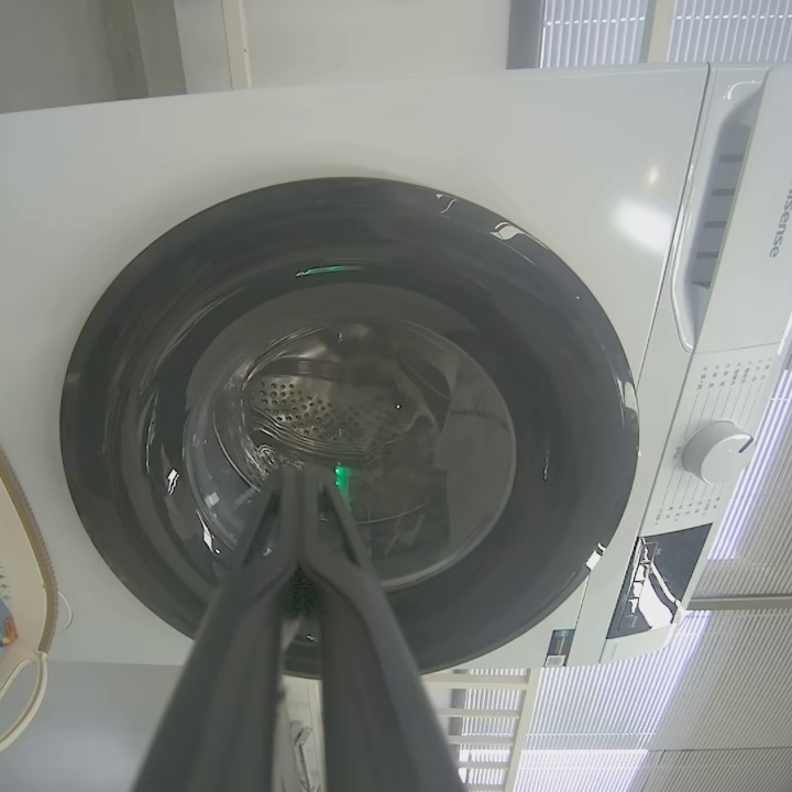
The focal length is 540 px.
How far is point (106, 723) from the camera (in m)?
0.964
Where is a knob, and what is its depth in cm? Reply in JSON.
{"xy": [715, 451], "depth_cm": 46.1}
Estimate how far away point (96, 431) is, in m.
0.449
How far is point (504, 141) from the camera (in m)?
0.358
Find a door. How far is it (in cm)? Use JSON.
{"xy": [139, 364], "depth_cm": 42.4}
